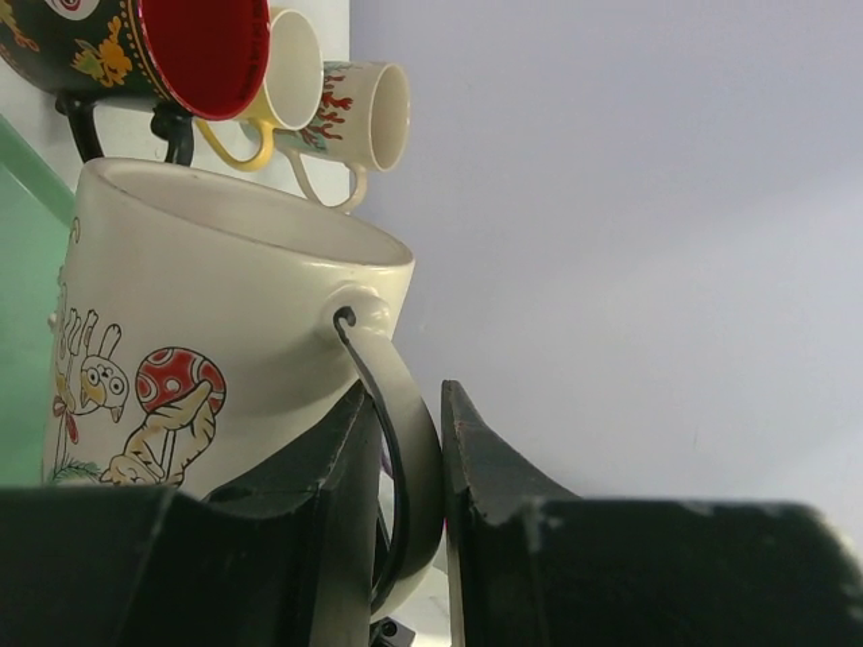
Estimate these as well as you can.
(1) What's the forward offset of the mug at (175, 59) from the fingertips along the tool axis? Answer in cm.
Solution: 26.2 cm
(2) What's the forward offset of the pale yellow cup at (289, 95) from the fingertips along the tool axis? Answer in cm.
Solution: 31.5 cm
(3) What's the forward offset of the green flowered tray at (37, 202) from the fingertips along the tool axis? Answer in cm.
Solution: 18.0 cm
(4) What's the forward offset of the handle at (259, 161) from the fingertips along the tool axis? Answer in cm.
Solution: 25.5 cm
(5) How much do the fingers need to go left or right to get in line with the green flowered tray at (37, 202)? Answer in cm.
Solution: Left by 23.9 cm
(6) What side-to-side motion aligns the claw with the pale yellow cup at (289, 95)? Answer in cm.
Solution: Left by 10.8 cm
